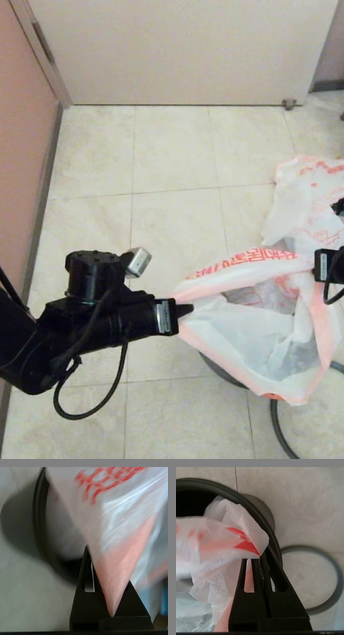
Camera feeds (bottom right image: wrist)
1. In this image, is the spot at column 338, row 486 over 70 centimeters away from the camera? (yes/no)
no
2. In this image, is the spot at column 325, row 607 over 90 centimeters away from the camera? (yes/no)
no
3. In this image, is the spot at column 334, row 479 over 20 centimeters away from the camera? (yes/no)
yes
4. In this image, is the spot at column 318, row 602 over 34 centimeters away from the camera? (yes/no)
yes
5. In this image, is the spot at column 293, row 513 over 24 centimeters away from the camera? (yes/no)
yes
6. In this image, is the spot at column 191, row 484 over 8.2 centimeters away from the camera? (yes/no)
yes
